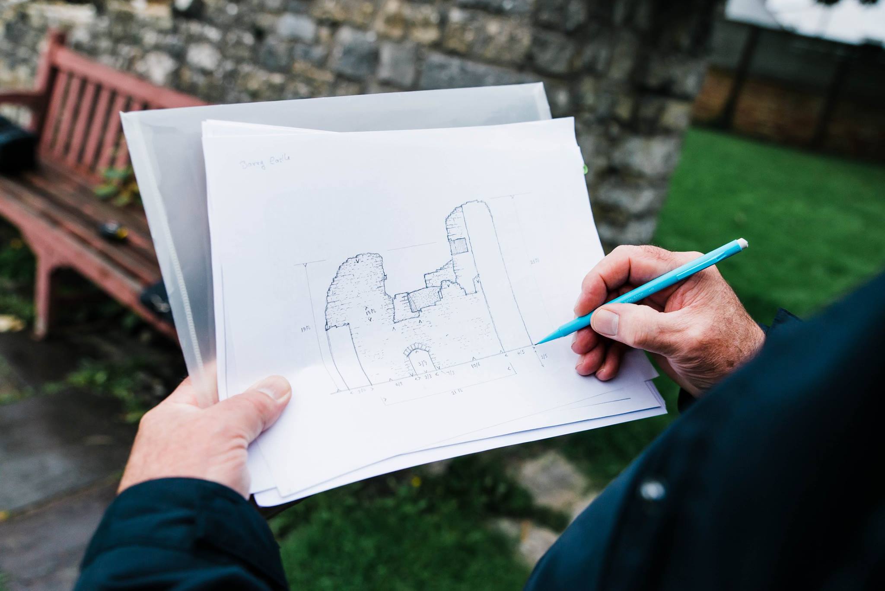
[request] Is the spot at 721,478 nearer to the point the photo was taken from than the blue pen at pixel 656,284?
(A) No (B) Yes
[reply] (B) Yes
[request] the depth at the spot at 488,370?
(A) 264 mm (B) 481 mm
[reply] (B) 481 mm
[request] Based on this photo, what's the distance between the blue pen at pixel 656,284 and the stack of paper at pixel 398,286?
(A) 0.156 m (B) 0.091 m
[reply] (A) 0.156 m
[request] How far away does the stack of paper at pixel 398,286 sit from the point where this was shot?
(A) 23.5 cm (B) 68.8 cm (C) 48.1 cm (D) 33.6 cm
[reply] (C) 48.1 cm
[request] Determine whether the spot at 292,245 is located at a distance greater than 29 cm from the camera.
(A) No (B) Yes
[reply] (B) Yes
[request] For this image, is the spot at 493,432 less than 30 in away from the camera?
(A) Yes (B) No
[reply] (A) Yes
